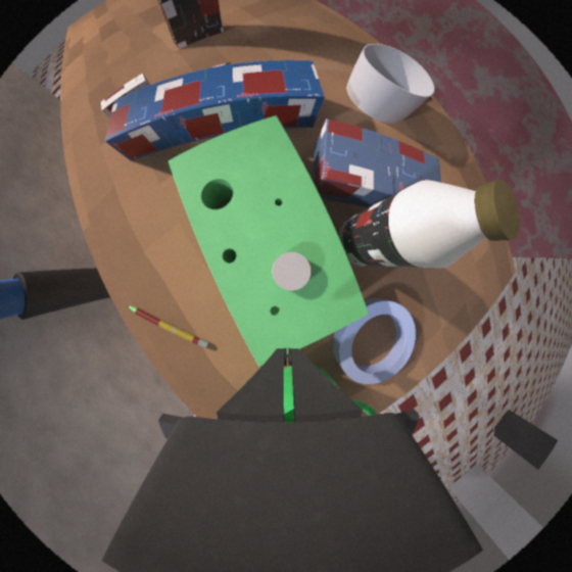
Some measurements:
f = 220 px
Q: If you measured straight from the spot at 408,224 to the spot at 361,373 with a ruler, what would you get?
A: Roughly 18.8 cm.
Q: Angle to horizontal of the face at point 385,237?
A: Roughly 90 degrees.
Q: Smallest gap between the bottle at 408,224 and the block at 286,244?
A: Roughly 1.8 cm.
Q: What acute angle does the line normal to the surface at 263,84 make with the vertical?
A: Roughly 0 degrees.
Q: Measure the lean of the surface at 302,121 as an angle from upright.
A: Roughly 0 degrees.
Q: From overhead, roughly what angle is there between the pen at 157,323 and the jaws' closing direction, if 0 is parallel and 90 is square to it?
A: Roughly 24 degrees.
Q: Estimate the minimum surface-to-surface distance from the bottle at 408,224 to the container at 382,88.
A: Roughly 15.8 cm.
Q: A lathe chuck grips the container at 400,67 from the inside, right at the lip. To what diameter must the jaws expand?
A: Roughly 10.6 cm.
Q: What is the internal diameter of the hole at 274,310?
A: Roughly 0.8 cm.
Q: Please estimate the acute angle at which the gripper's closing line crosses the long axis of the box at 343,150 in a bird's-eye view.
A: Roughly 7 degrees.
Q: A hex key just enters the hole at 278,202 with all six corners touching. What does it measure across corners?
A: Roughly 0.7 cm.
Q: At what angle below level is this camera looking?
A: Roughly 83 degrees.
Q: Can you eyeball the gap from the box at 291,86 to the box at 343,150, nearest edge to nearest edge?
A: Roughly 2.8 cm.
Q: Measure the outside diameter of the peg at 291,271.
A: Roughly 3.0 cm.
